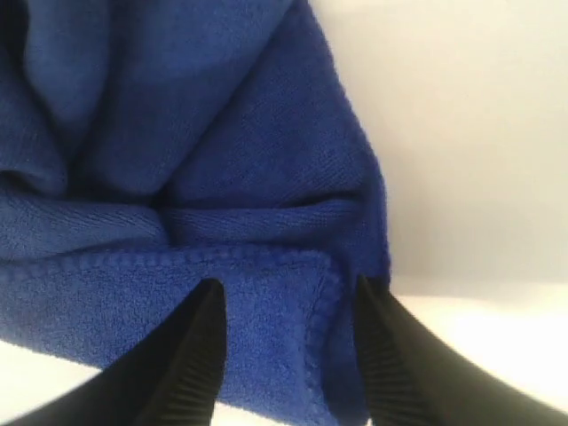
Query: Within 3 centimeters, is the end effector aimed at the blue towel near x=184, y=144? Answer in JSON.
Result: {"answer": false}
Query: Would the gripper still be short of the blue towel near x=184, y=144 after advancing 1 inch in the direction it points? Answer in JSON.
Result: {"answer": true}
